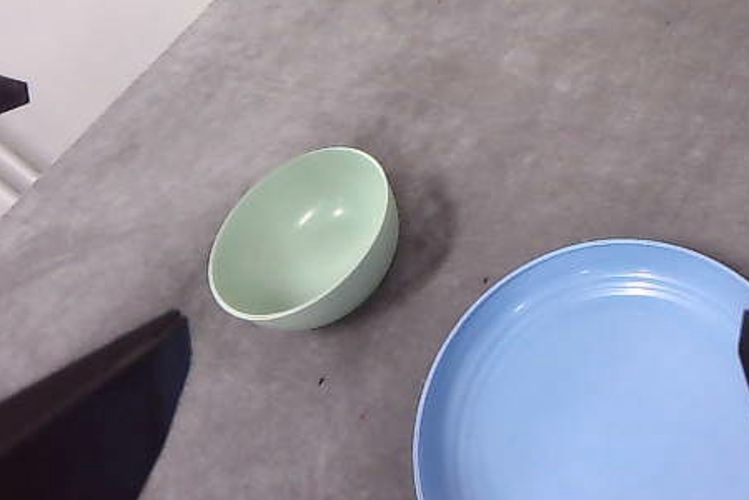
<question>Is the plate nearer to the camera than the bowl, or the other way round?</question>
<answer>plate</answer>
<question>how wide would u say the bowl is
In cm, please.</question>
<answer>13.3</answer>
